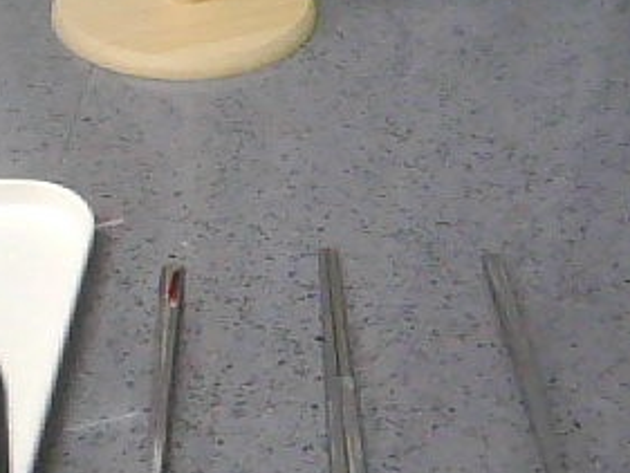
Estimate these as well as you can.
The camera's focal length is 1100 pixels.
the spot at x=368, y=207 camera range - 0.500 m
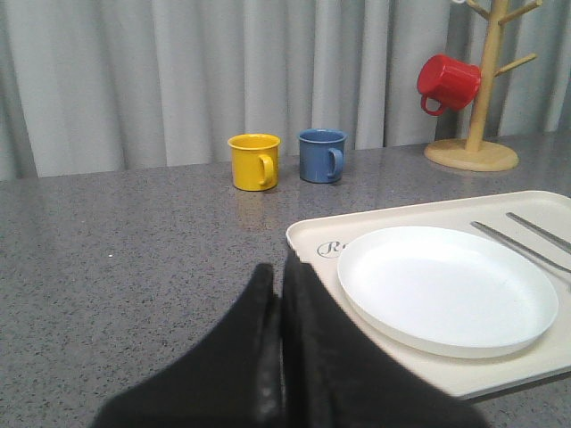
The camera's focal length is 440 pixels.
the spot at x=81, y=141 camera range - 0.700 m
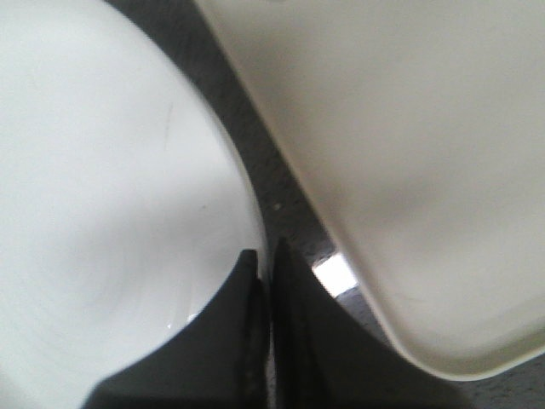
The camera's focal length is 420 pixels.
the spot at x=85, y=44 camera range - 0.139 m
